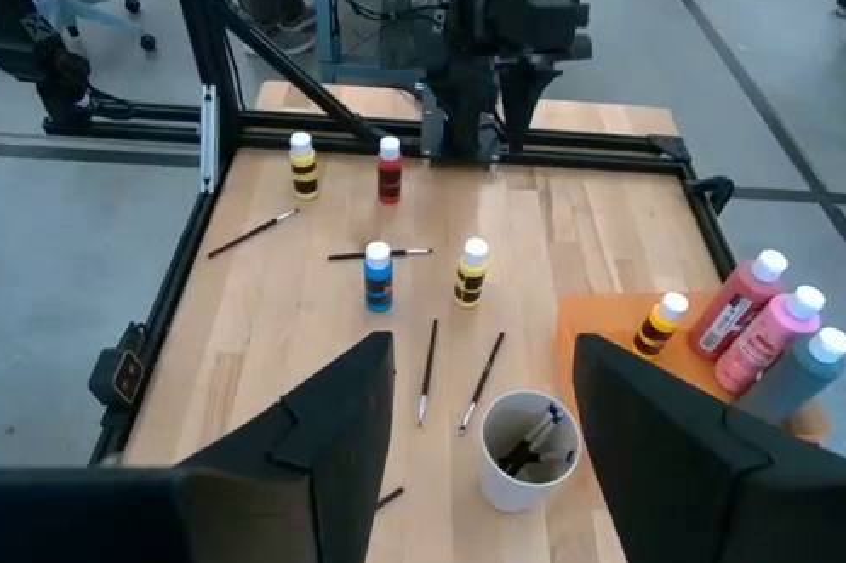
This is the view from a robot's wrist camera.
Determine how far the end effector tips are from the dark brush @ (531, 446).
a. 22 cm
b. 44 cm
b
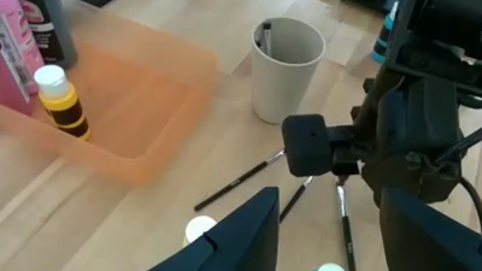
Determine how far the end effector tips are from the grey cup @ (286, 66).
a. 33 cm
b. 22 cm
a
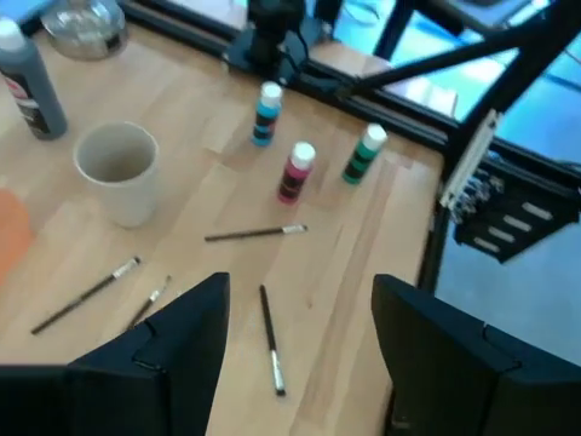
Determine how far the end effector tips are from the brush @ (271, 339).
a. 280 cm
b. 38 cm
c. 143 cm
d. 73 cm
b
